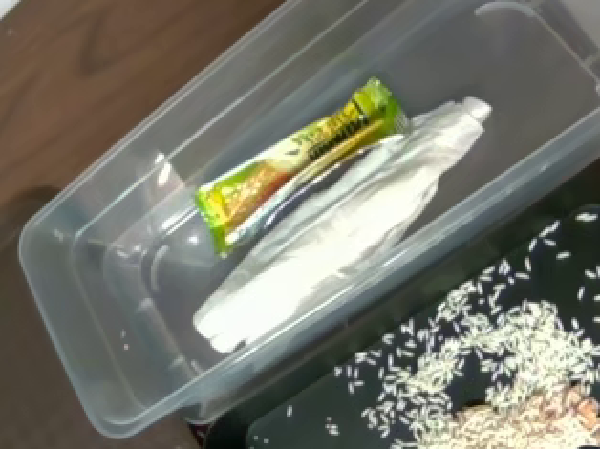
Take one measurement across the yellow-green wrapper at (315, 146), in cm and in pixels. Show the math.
Real size ~ 13.2 cm
Opposite edges: (207, 224), (391, 93)
Size in the image = sqrt((391 - 207)**2 + (224 - 93)**2) = 226 px
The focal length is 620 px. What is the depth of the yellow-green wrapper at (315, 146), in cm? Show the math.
Distance = focal length * real size / size in the image = 620 * 13.2 / 226 = 36.2 cm
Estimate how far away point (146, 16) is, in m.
0.443
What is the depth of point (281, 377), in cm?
37.4
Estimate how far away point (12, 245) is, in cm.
46.9
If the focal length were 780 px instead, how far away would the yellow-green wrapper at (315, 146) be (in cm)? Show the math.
Distance = focal length * real size / size in the image = 780 * 13.2 / 226 = 45.6 cm
